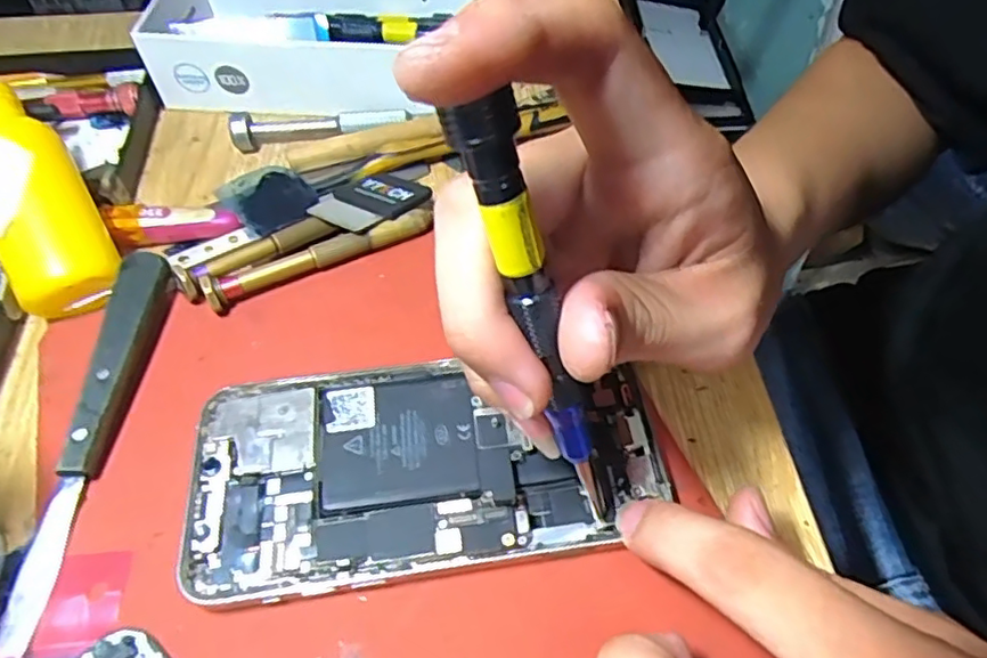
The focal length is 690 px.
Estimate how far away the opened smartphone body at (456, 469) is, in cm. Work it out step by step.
Edge pixels: (185, 514), (658, 447)
True size ≈ 15.1 cm
Size in the image = √((658 − 185)² + (514 − 447)²) = 478 px
Depth = focal length × true size ÷ size in the image = 690 × 15.1 ÷ 478 = 21.8 cm
